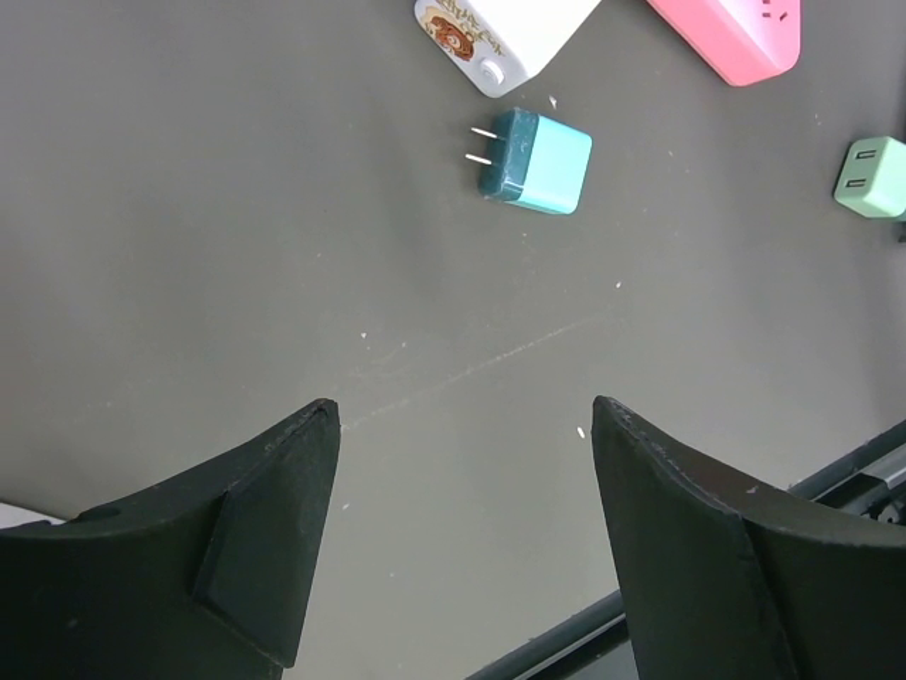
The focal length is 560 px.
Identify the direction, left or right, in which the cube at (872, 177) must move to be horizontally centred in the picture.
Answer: left
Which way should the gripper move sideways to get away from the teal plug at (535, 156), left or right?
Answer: left
